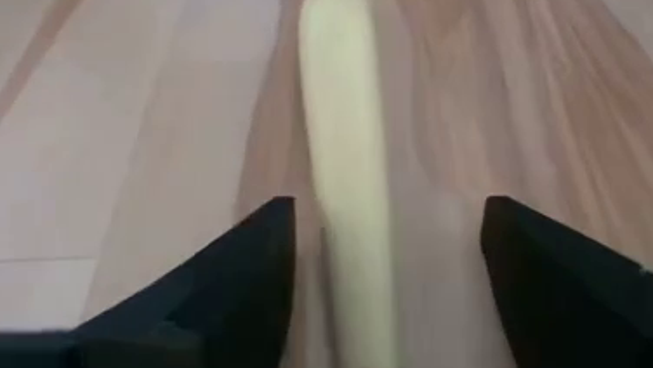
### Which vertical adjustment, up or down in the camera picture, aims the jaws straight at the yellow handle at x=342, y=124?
Up

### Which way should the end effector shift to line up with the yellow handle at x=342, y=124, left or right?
Left

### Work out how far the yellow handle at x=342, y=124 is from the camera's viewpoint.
10.9 cm

